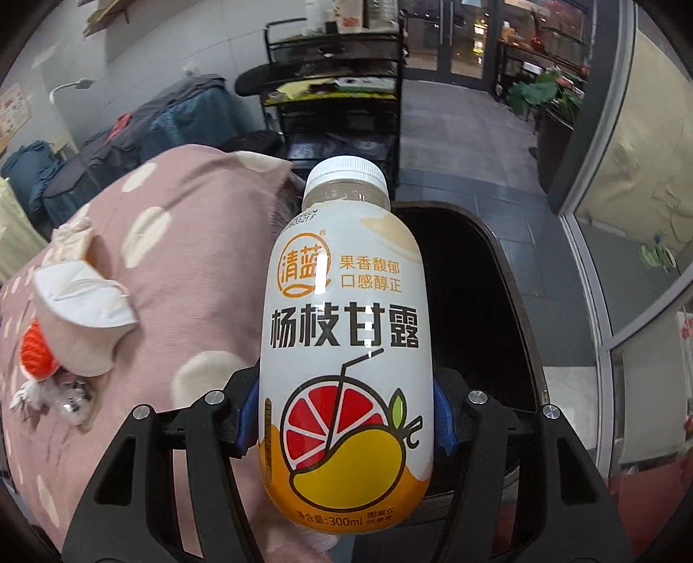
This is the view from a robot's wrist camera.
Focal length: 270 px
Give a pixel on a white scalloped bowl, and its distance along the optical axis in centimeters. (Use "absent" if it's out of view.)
absent

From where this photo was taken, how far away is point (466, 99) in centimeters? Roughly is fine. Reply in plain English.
Point (466, 99) is at a depth of 255 cm.

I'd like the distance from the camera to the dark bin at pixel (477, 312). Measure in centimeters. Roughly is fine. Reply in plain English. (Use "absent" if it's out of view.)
The dark bin at pixel (477, 312) lies at roughly 30 cm from the camera.

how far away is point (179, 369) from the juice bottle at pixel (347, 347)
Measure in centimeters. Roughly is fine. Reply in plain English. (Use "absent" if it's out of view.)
Taking depth into account, the juice bottle at pixel (347, 347) and point (179, 369) are 15 cm apart.

